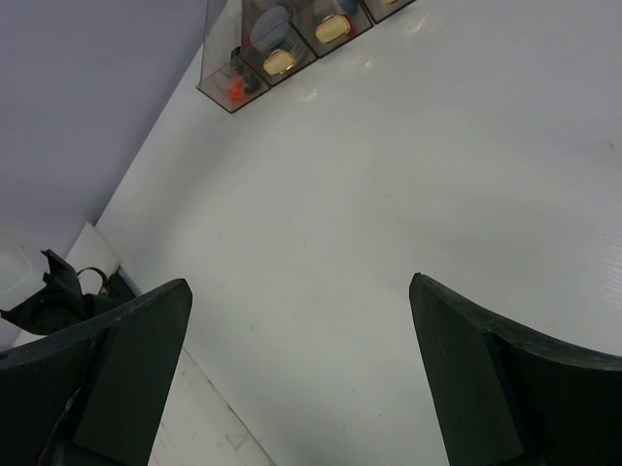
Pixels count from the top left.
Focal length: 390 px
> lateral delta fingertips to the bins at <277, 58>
3.6 cm left
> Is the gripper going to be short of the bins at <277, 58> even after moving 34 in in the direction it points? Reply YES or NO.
NO
